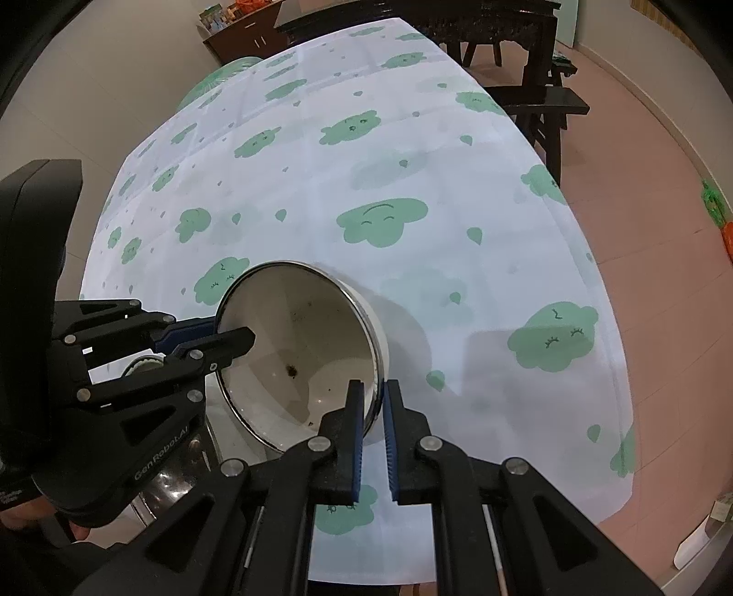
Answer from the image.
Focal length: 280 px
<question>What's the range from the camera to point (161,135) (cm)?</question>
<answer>41.1cm</answer>
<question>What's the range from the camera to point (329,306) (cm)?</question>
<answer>17.6cm</answer>
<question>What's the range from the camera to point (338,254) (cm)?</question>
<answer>21.2cm</answer>
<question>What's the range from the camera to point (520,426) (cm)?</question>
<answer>15.0cm</answer>
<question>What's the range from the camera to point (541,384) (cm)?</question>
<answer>15.3cm</answer>
